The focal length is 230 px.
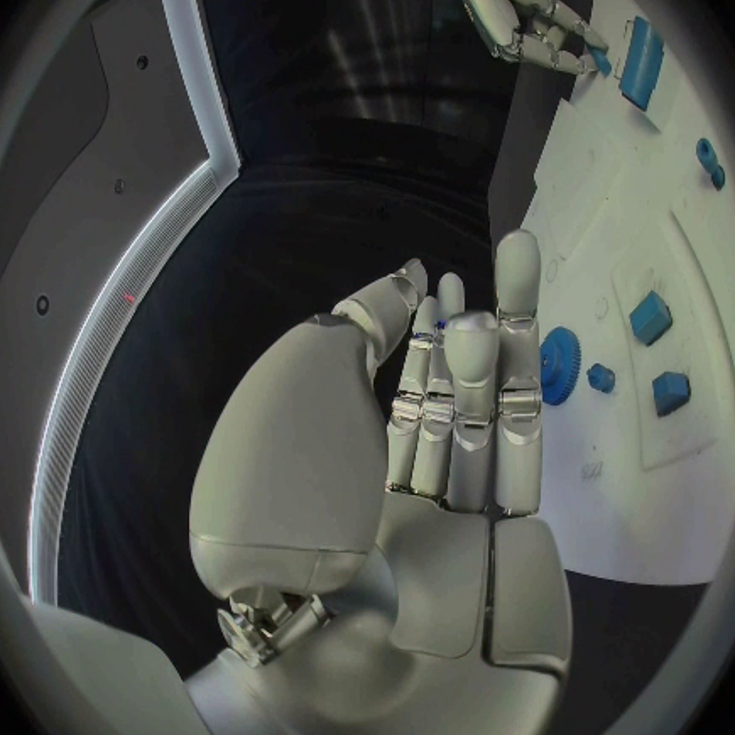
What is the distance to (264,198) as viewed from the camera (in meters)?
1.061

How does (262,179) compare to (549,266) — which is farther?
(262,179)

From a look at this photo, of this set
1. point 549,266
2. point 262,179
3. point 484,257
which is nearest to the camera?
point 549,266

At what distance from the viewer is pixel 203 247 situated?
1.028 meters

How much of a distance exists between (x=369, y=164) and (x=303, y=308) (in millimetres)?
706

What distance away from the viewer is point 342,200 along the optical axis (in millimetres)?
980

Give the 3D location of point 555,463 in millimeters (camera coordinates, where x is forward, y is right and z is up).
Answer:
(175, 183, -77)

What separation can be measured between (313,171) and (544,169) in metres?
1.192

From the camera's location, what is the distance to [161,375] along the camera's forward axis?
2.685ft

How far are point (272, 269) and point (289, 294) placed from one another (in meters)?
0.153

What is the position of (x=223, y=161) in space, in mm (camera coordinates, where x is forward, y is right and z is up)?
(1062, -907, 1031)

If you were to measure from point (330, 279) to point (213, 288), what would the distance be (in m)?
0.587

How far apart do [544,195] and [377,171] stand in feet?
3.306

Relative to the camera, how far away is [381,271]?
2.782 feet

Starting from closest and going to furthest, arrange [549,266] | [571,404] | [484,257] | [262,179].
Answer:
[571,404], [549,266], [484,257], [262,179]

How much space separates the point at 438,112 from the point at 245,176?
117.8cm

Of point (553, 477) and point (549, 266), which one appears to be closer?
point (553, 477)

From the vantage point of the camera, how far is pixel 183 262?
1.020m

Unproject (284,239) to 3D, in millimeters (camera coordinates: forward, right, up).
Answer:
(951, -377, 466)

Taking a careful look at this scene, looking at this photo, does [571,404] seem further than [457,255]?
No

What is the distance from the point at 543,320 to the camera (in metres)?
0.247

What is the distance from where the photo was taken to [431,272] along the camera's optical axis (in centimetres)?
82.5

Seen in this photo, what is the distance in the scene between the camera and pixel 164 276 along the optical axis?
3.322ft
